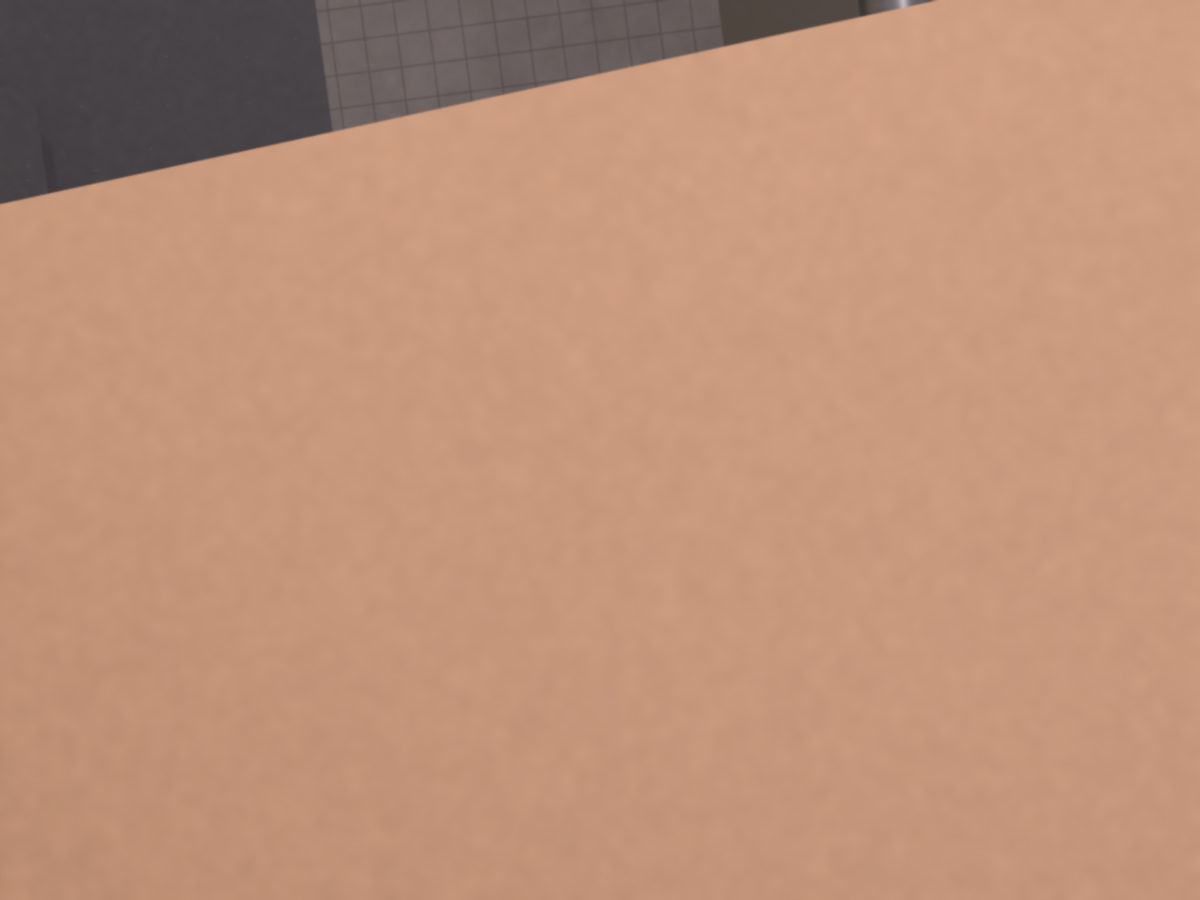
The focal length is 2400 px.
far object the point at (20, 177) vs the point at (319, 11) ... The point at (319, 11)
far object the point at (328, 68) vs the point at (174, 109) ... The point at (328, 68)
far object the point at (29, 116) vs the point at (324, 11) ... The point at (324, 11)
lens-to-point at (262, 91) distance ... 1.62 metres
spatial distance the point at (319, 11) to the point at (328, 68) ... 0.09 metres
true distance the point at (174, 109) to the point at (20, 177) ... 0.16 metres
